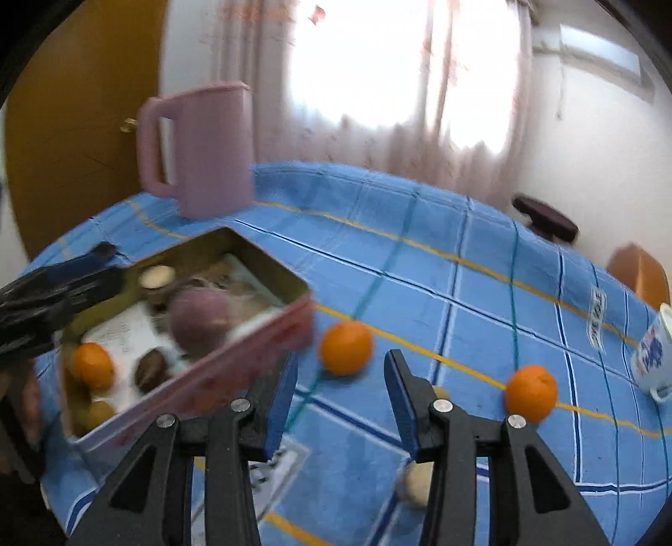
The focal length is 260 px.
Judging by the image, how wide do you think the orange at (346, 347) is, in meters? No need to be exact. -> Around 0.04 meters
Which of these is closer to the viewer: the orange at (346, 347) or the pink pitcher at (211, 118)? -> The orange
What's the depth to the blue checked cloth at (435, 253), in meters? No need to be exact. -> Around 0.31 meters
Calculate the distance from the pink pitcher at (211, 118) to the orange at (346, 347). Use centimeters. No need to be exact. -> Around 36 centimeters
